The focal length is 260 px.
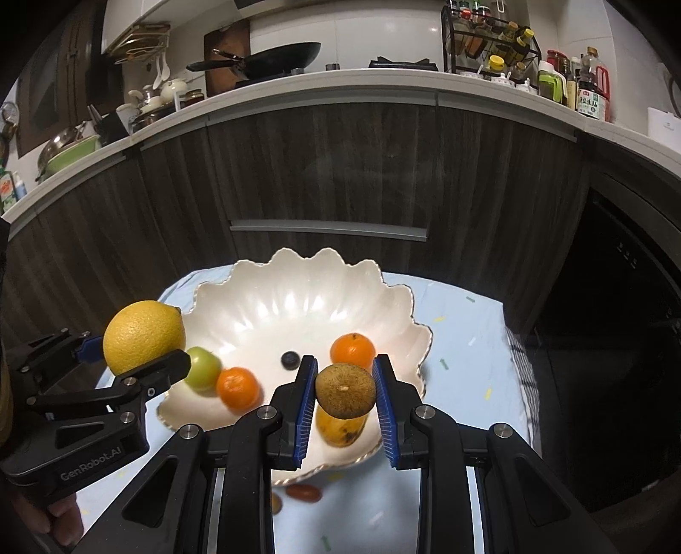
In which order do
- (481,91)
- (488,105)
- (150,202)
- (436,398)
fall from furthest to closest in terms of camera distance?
(150,202) > (488,105) > (481,91) > (436,398)

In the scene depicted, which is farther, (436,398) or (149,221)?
(149,221)

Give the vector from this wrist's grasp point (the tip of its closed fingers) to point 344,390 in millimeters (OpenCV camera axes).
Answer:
(-1, 2, -29)

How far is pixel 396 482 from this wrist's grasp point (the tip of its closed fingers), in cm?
14.8

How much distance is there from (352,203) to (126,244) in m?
0.788

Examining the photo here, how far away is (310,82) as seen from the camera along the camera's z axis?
420 millimetres

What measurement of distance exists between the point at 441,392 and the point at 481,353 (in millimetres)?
72

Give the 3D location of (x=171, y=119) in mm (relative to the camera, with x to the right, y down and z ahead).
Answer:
(-494, -497, 504)

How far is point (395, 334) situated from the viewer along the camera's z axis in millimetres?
271

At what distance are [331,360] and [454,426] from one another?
20.7cm

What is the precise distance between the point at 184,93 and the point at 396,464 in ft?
4.750

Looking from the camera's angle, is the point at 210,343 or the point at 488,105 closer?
the point at 210,343

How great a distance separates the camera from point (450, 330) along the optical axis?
312 millimetres

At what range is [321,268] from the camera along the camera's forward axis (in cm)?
34.2

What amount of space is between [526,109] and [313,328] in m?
0.610

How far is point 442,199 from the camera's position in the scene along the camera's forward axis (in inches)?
21.98

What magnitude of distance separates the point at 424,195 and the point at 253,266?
427 millimetres

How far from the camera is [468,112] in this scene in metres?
0.408

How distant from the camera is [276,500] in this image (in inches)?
6.63

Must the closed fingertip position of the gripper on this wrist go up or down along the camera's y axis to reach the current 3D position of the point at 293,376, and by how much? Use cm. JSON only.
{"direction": "down", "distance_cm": 5.3}

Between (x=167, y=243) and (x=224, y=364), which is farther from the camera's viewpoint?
(x=167, y=243)

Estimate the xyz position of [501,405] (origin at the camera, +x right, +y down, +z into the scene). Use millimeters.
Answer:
(164, 116, 222)

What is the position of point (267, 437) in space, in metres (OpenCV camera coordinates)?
(-0.022, 0.041, 0.066)

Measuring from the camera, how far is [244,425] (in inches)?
2.58

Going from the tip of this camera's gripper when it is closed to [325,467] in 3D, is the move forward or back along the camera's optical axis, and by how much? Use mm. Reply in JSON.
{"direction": "forward", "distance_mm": 26}

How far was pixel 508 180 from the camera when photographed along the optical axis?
47.7 cm

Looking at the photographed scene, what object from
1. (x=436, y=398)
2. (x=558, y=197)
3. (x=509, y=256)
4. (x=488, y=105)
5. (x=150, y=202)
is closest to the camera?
(x=436, y=398)
